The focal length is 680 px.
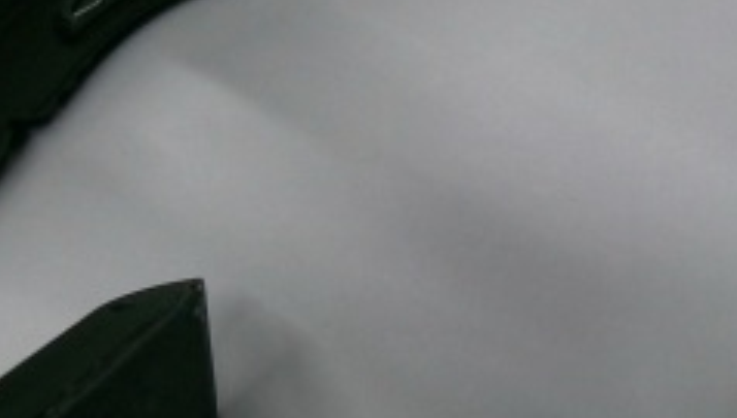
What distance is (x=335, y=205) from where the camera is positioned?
0.121 m

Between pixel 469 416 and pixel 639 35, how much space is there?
0.276 feet

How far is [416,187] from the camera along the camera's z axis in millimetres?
121

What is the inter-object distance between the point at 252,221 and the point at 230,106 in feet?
0.084

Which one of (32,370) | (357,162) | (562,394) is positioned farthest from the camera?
(357,162)

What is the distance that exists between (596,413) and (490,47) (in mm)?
74

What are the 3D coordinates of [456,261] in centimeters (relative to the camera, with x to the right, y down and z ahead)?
(1.5, 0.9, 11.3)

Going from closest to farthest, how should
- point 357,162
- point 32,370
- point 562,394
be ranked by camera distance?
point 32,370, point 562,394, point 357,162

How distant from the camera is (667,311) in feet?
0.343

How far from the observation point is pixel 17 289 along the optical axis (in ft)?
0.340

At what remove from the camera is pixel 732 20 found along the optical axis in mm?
132

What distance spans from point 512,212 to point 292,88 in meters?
0.049

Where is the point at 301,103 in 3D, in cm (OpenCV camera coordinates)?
(-1.2, -2.0, 13.3)

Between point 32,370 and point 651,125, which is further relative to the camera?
point 651,125

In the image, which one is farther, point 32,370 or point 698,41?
point 698,41

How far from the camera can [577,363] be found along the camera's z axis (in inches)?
4.04

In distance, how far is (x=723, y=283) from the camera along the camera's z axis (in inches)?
4.16

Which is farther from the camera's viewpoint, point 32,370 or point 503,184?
point 503,184

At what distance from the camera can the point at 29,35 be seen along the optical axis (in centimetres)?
11.9

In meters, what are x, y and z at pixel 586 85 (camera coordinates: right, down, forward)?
(0.043, -0.024, 0.128)

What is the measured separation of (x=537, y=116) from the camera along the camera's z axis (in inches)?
4.96

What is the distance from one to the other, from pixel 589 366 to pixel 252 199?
65mm

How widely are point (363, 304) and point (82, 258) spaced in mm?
42
